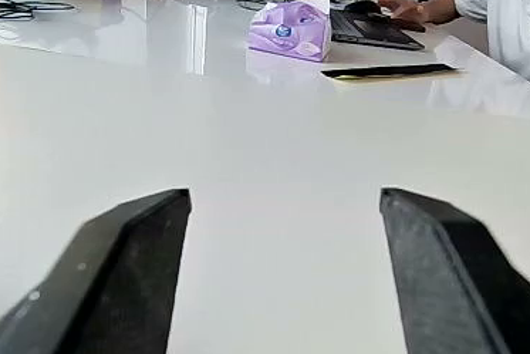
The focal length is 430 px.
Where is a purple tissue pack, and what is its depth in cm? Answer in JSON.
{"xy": [290, 29], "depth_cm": 62.0}
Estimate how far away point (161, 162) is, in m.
0.319
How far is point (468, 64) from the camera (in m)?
0.789
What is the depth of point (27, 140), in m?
0.318
